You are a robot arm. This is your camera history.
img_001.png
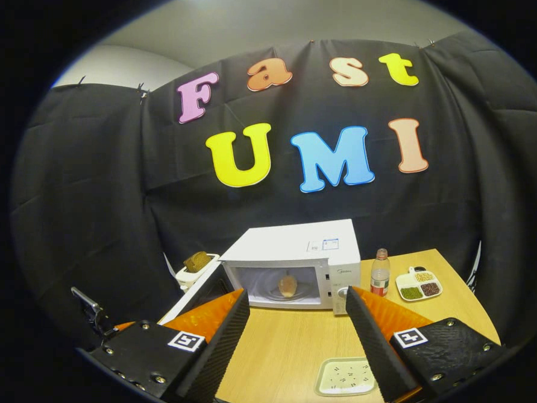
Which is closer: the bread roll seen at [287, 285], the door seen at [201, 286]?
The door is closer.

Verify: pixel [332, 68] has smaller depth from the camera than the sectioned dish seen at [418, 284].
No

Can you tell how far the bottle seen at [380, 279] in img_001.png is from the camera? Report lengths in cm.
Roughly 45.3 cm.

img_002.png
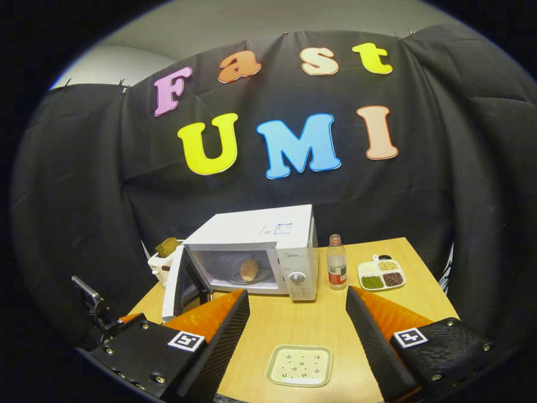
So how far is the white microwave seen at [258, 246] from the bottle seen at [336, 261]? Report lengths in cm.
23.3 cm

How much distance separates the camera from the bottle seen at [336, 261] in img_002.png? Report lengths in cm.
Looks like 51.1 cm.

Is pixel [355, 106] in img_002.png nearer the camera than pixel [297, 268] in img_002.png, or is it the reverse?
That's pixel [297, 268] in img_002.png.

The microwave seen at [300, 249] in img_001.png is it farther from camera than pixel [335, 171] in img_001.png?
No

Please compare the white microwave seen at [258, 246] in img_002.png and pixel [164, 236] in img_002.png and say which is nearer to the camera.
The white microwave seen at [258, 246] in img_002.png sits closer.

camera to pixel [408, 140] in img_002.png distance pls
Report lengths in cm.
Roughly 68.7 cm.

